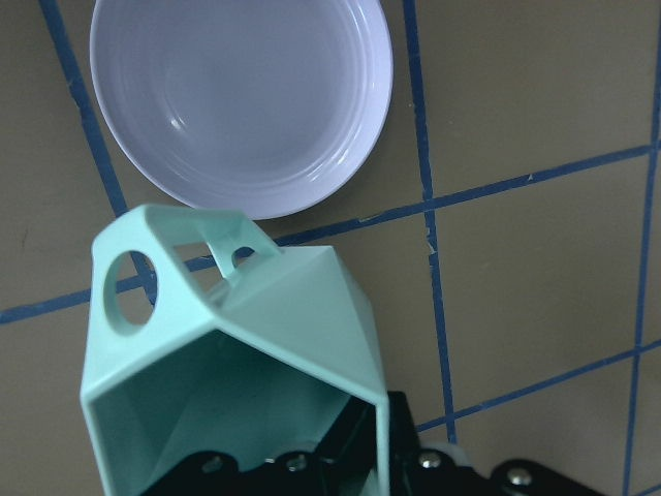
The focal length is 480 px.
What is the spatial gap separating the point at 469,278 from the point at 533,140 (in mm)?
134

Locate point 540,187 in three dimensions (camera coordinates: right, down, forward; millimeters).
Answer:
(187, -56, 431)

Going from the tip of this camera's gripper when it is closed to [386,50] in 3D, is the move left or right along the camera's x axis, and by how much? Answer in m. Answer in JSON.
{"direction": "right", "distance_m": 0.026}

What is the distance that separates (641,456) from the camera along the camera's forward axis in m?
0.596

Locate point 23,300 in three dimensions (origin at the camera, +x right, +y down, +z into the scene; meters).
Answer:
(-0.230, 0.037, 0.354)

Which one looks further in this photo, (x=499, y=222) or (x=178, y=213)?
(x=499, y=222)

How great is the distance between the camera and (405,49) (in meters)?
0.361

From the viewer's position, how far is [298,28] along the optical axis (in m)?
0.335

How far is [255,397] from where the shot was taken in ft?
0.665

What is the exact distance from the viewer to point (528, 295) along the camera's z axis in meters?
0.468

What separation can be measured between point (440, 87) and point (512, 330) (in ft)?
0.820

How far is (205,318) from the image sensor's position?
131 millimetres

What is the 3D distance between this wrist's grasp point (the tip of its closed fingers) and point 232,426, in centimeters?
5.9

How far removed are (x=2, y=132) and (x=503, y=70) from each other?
1.211 ft

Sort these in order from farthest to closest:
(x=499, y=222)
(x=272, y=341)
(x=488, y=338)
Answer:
(x=488, y=338) > (x=499, y=222) > (x=272, y=341)

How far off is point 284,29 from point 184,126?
0.319ft

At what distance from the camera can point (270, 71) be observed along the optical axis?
0.339 m

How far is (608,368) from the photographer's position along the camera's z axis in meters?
0.531

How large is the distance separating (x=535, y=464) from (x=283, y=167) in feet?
0.948

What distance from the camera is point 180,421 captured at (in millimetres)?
181

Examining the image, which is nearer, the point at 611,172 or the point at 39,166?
the point at 39,166

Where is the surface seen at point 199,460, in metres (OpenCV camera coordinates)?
(-0.031, 0.050, 0.113)

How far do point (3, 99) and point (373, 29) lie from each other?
250mm

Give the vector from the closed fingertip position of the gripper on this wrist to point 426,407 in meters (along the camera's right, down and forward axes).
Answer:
(0.081, 0.102, 0.324)

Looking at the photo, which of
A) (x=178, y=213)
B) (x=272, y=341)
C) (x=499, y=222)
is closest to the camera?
(x=272, y=341)

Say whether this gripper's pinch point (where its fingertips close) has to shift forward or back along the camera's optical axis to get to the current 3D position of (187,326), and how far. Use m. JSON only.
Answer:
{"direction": "back", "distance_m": 0.028}

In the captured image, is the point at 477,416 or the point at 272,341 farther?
the point at 477,416
